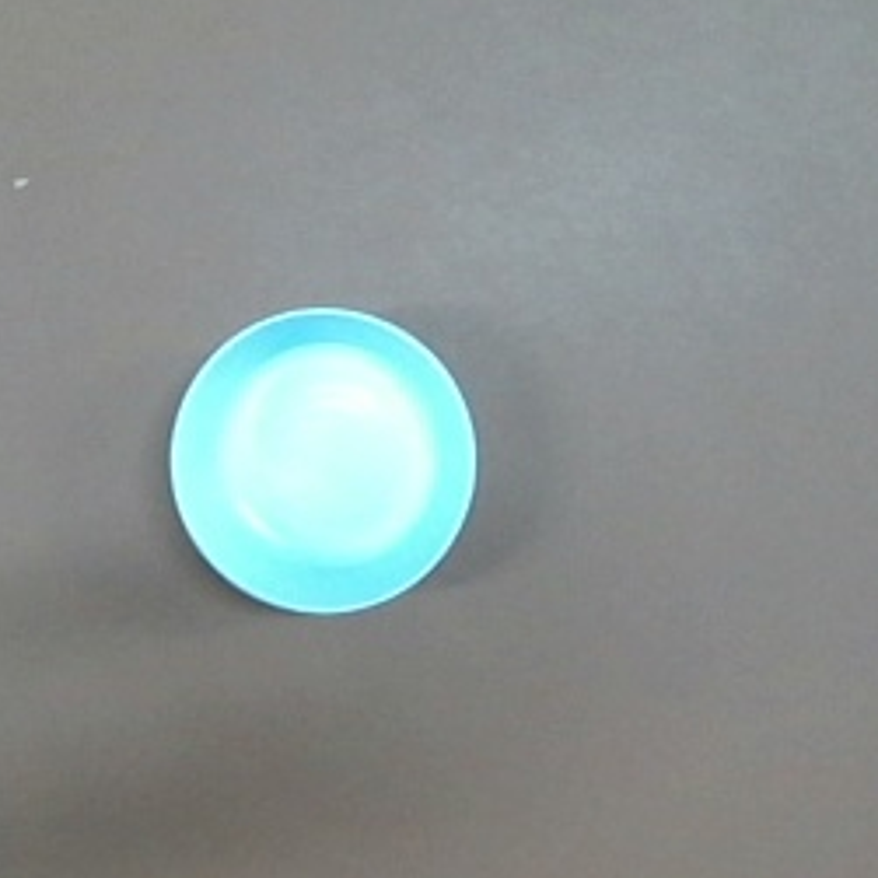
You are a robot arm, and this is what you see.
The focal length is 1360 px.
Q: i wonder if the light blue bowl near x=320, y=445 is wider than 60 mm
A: Yes.
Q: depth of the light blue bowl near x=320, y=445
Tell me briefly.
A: 571 mm, roughly.
